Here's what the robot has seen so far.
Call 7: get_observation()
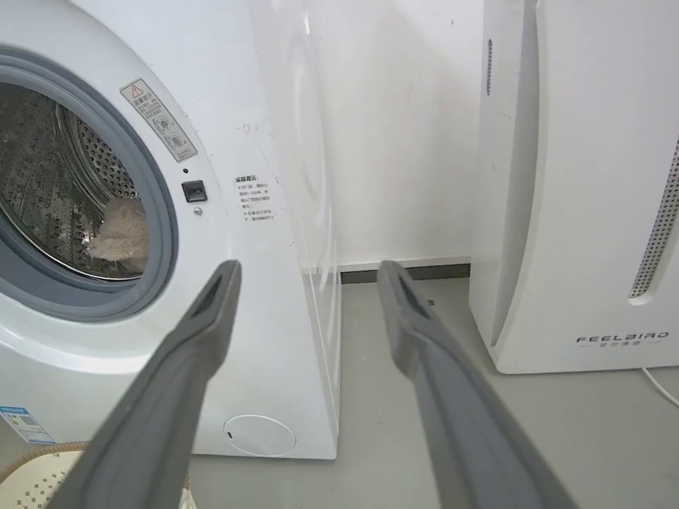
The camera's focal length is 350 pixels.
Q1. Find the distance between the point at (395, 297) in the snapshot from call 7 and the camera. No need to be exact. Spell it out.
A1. Ten centimetres.

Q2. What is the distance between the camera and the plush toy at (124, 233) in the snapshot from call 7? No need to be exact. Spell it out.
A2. Fifty-eight centimetres.

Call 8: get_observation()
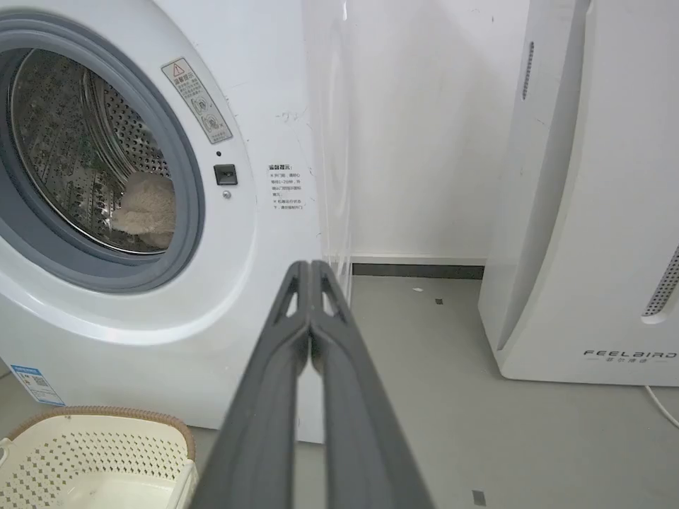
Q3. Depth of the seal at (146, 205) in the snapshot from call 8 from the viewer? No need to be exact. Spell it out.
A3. Fifty-nine centimetres.

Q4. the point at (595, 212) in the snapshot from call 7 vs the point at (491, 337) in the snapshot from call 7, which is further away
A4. The point at (491, 337) in the snapshot from call 7.

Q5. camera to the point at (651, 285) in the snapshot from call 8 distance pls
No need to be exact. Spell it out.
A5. Fifty-three centimetres.

